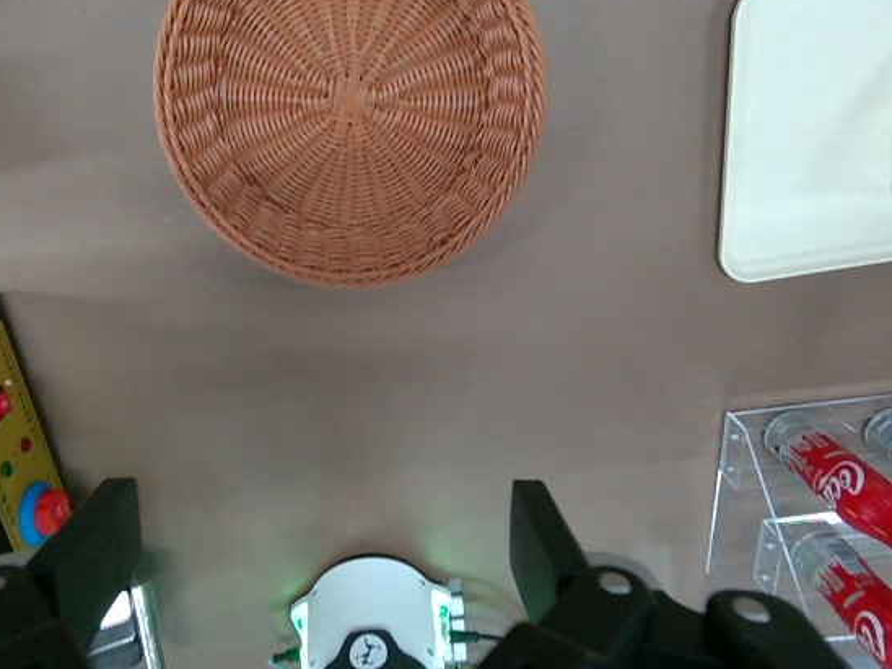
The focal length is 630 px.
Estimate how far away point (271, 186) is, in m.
0.54
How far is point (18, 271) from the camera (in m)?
0.57
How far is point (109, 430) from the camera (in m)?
0.64
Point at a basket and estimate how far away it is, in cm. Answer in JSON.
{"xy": [352, 67], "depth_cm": 50.2}
